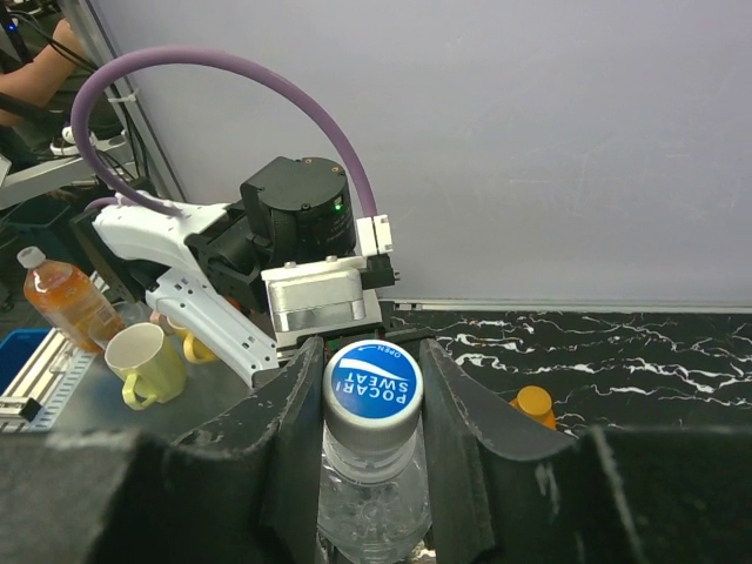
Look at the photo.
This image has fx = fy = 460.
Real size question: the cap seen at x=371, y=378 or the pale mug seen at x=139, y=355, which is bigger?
pale mug
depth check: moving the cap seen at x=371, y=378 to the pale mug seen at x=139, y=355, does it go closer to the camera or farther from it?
farther
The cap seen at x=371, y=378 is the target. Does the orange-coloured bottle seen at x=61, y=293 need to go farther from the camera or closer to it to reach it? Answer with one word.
closer
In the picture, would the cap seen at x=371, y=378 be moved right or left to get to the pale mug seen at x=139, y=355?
left
